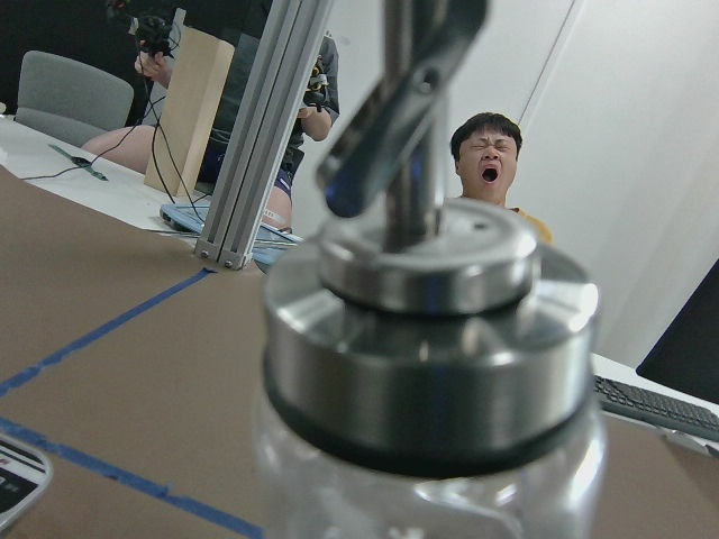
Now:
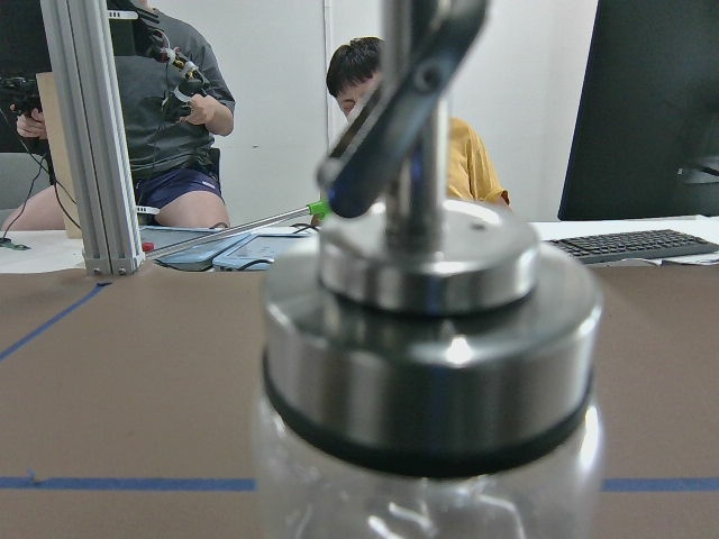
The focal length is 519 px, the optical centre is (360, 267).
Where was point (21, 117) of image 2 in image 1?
[145, 54]
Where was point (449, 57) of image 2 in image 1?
moved
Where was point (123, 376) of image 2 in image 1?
[239, 394]
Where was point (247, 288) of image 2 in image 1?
hidden
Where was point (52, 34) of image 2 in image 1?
[269, 29]
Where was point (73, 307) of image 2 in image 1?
[182, 286]
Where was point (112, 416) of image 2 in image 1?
[235, 441]
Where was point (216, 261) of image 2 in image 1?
hidden
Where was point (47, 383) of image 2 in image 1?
[167, 372]
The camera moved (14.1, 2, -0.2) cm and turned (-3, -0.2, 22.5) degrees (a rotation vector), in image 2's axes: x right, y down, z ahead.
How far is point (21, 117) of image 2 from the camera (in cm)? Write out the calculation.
In image 1: (145, 54)
Lens distortion: small
Without the rotation = (145, 54) rotated by (3, 0.2, -22.5) degrees = (72, 124)
Parallax in x = 72 - 21 = 51 px
Pixels from centre = 72 - 360 = -288 px
Depth = (focal length · move right - pixels from centre · move ahead) / parallax = (519 · 14.1 - (-288) · (-0.2)) / 51 = (7317.9 - 57.6) / 51 = 7260.3 / 51 = 142.4 cm
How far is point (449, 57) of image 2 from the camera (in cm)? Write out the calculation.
In image 1: it moved, so can't triangulate
Depth ≈ 16.3 cm
